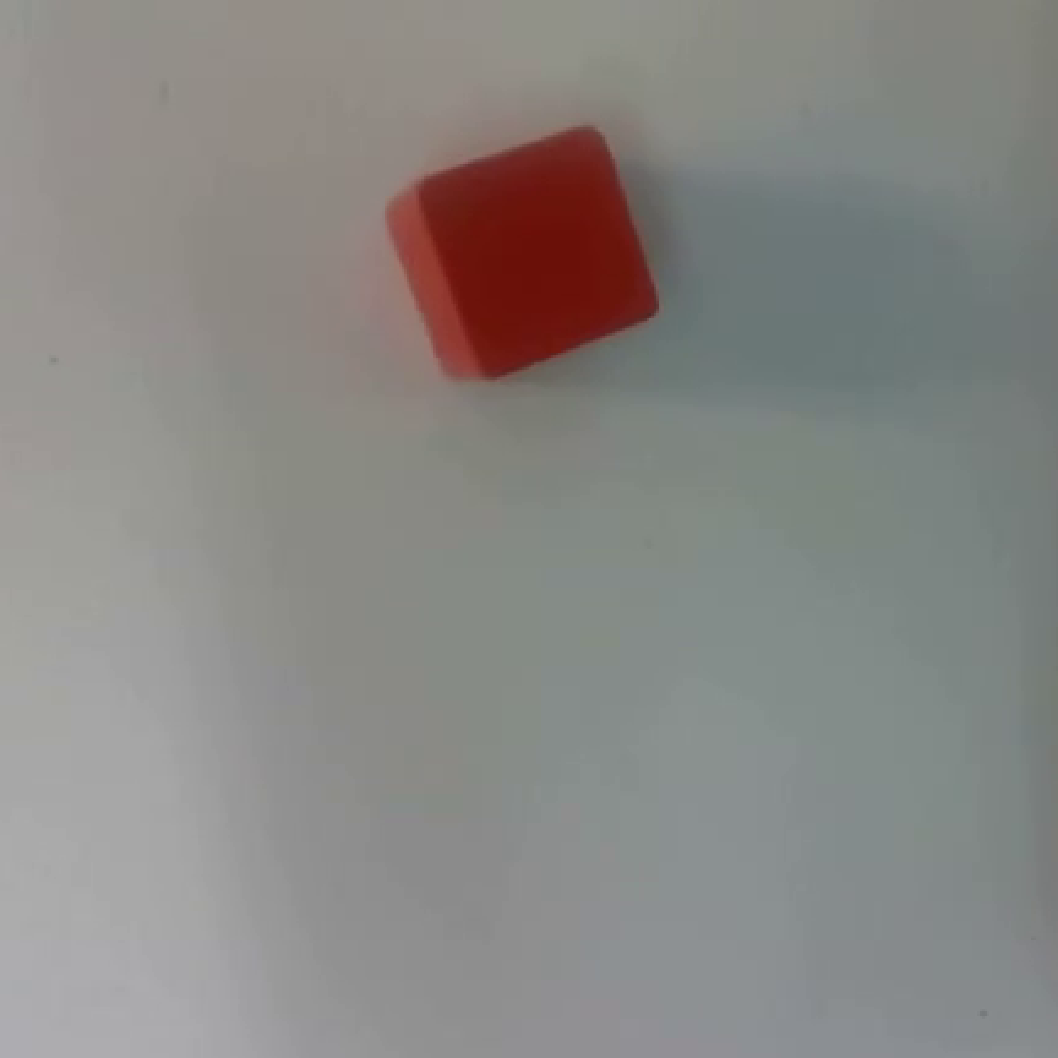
the small red block grip opening = 3.6cm
the white table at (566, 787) observed depth = 26.2cm
